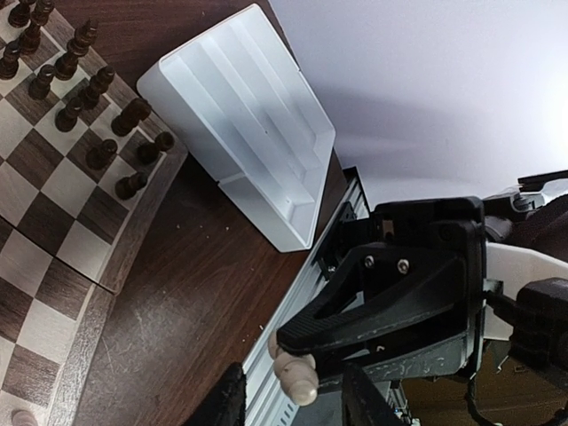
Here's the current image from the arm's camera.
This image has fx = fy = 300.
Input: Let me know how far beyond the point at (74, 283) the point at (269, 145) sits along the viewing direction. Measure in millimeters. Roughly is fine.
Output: 214 millimetres
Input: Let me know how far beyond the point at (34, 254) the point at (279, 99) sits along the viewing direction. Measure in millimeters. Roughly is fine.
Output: 306 millimetres
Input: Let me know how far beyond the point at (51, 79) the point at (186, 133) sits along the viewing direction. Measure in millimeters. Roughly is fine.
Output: 134 millimetres
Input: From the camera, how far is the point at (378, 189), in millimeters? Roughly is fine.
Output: 707 millimetres
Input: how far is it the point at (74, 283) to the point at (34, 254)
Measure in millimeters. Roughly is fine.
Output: 32 millimetres
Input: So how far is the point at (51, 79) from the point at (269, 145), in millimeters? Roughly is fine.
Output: 263 millimetres
